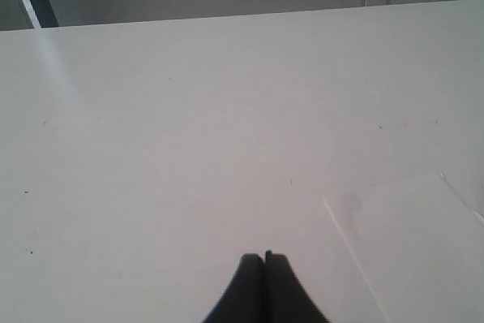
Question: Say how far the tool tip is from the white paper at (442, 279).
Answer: Roughly 7.6 in.

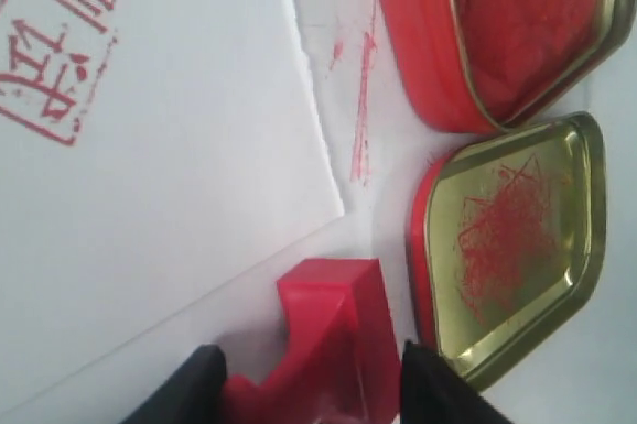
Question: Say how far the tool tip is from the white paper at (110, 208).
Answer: Roughly 2.2 in.

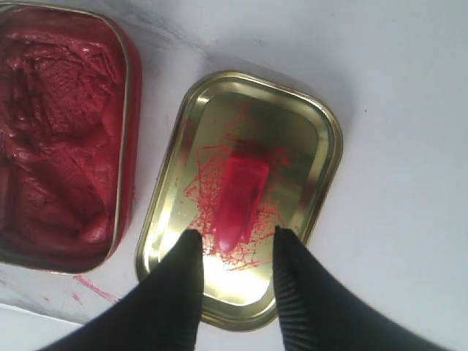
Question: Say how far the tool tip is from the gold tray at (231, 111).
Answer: Roughly 3.5 in.

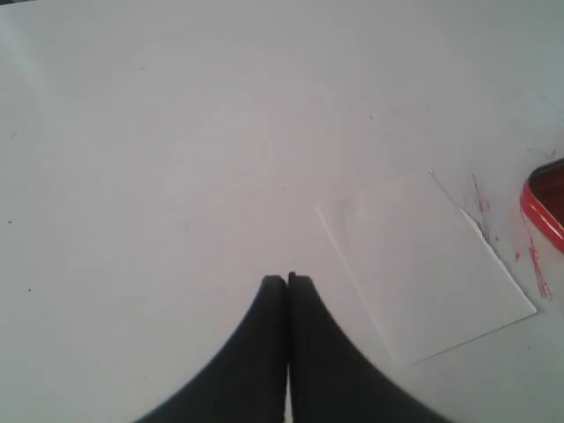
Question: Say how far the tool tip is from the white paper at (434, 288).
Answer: Roughly 8.6 in.

